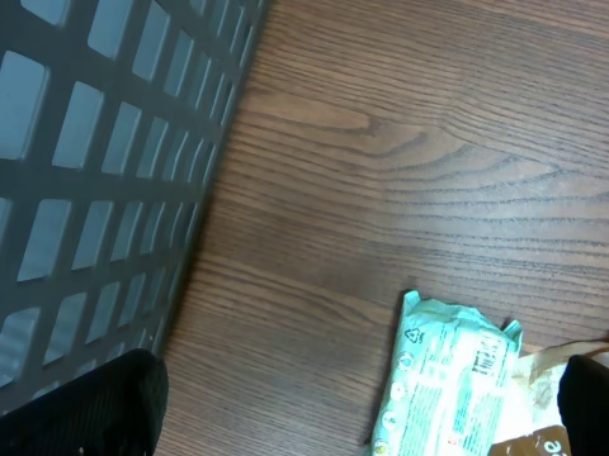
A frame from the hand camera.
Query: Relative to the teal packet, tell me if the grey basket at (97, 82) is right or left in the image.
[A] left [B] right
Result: [A] left
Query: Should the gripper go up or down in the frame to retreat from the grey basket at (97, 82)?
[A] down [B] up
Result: [A] down
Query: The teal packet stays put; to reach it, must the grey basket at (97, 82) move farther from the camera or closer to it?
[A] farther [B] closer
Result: [A] farther
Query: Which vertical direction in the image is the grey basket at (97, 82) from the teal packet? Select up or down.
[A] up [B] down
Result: [A] up
